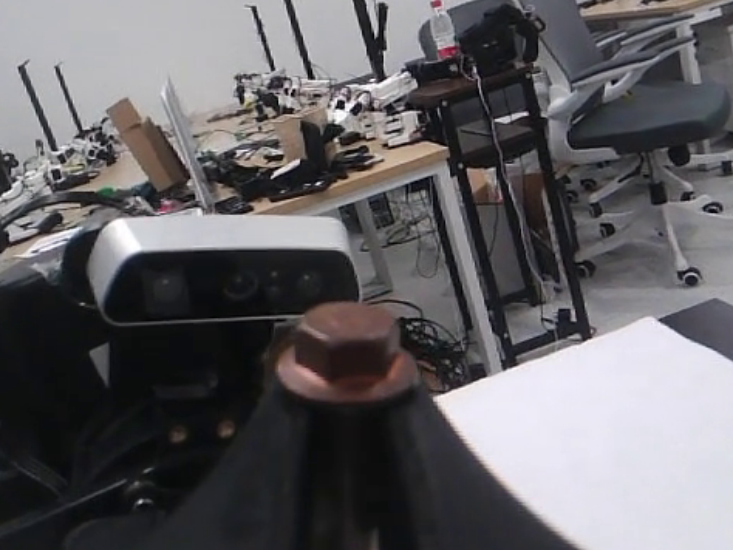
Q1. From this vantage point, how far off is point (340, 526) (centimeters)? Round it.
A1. About 11 centimeters

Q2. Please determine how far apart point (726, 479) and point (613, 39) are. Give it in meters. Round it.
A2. About 2.66 meters

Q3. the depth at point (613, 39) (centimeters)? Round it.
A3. About 291 centimeters

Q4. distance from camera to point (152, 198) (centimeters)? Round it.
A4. About 213 centimeters

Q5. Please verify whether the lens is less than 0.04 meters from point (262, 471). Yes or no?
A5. No

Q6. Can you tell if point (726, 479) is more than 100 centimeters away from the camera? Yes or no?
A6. No

